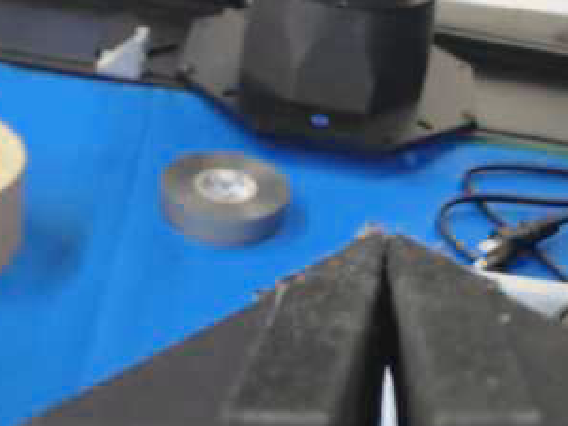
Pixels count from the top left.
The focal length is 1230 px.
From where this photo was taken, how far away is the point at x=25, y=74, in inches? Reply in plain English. The depth of the point at x=25, y=74 is 31.7 inches.
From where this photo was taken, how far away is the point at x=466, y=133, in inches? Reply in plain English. The depth of the point at x=466, y=133 is 32.1 inches.
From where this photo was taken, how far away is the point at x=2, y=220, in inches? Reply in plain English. The depth of the point at x=2, y=220 is 24.1 inches.
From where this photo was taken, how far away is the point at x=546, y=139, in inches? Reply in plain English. The depth of the point at x=546, y=139 is 32.4 inches.
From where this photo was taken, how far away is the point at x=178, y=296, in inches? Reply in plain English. The depth of the point at x=178, y=296 is 24.6 inches.
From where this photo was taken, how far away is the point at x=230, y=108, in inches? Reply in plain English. The depth of the point at x=230, y=108 is 30.6 inches.
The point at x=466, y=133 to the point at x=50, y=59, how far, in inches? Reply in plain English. The point at x=466, y=133 and the point at x=50, y=59 are 10.9 inches apart.
